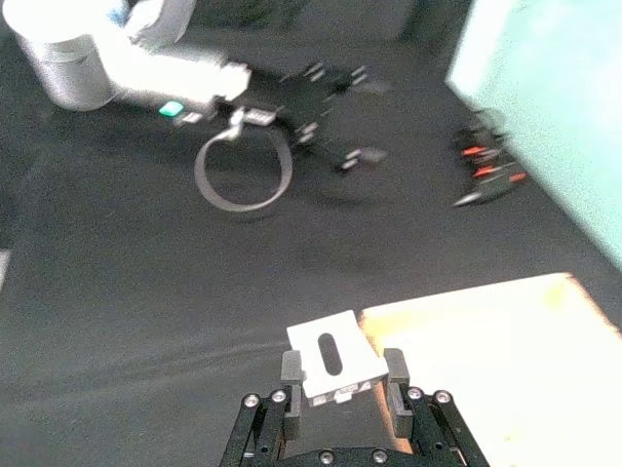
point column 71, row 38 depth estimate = 0.281 m
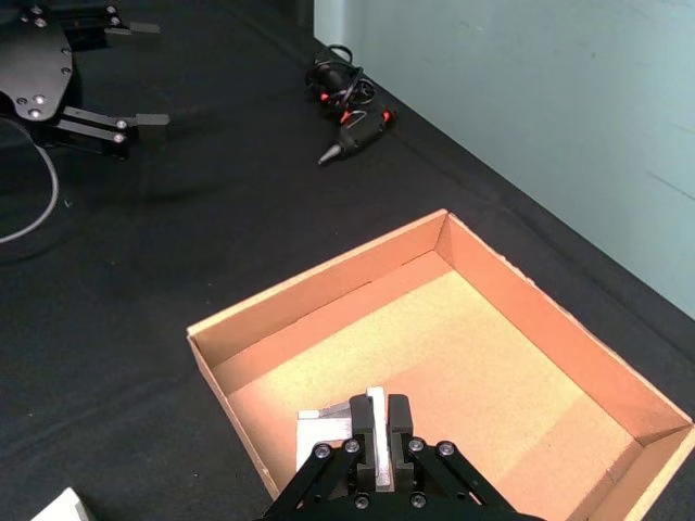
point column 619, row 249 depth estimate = 0.635 m
